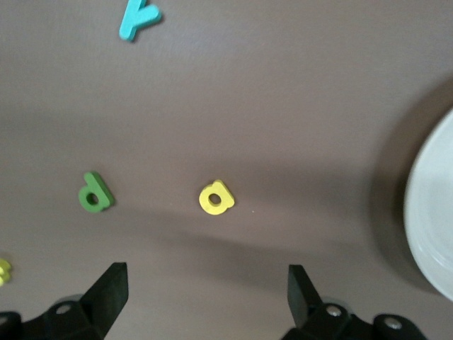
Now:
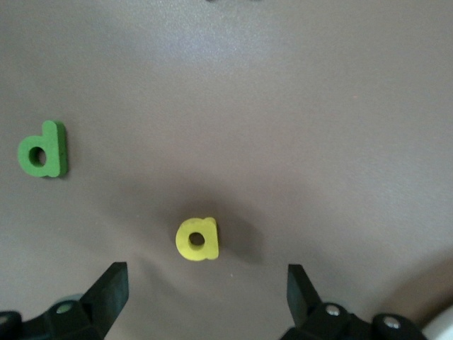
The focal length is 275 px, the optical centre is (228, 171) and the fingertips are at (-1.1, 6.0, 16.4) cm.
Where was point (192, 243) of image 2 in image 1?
[212, 202]
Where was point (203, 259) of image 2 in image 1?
[226, 209]
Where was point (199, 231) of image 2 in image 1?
[213, 192]
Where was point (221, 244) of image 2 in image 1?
[234, 193]
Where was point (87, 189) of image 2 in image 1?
[131, 204]
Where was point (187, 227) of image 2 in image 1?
[204, 193]
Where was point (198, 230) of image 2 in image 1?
[212, 191]
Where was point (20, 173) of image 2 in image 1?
[87, 214]
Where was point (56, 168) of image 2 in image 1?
[107, 200]
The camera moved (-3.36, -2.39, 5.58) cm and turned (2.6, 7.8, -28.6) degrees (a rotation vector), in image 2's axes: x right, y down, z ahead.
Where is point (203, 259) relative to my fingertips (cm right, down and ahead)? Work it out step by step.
In image 1: (226, 209)
Lens distortion: small
Corrected for the turn = (226, 209) rotated by (-2.6, -7.8, 28.6) degrees = (168, 207)
Parallax in y = 207 - 259 = -52 px
Pixels from centre = 207 - 171 = 36 px
Depth = (focal length * move down - pixels from centre * move ahead) / parallax = (275 * (-2.39) - 36 * 5.58) / (-52) = (-657.25 - 200.88) / (-52) = -858.13 / (-52) = 16.5 cm
Right of the camera = (x - centre x) * depth / focal length = (203 - 228) * 16.5 / 275 = -1.5 cm
Down from the camera = (y - centre y) * depth / focal length = (259 - 171) * 16.5 / 275 = 5.3 cm
Offset = (right, down, depth) - fingertips = (-1.5, 5.3, 16.5) - (-1.1, 6.0, 16.4) = (-0.4, -0.7, 0.1) cm
Between the fingers? yes
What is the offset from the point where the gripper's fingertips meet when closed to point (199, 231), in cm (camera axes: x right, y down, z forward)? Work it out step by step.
In image 1: (213, 192)
Lens distortion: small
Corrected for the turn = (213, 192) rotated by (-2.6, -7.8, 28.6) degrees = (165, 185)
Parallax in y = 185 - 231 = -46 px
Pixels from centre = 185 - 171 = 14 px
Depth = (focal length * move down - pixels from centre * move ahead) / parallax = (275 * (-2.39) - 14 * 5.58) / (-46) = (-657.25 - 78.12) / (-46) = -735.37 / (-46) = 16.0 cm
Right of the camera = (x - centre x) * depth / focal length = (199 - 228) * 16.0 / 275 = -1.7 cm
Down from the camera = (y - centre y) * depth / focal length = (231 - 171) * 16.0 / 275 = 3.5 cm
Offset = (right, down, depth) - fingertips = (-1.7, 3.5, 16.0) - (-1.1, 6.0, 16.4) = (-0.6, -2.5, -0.4) cm
Between the fingers? no
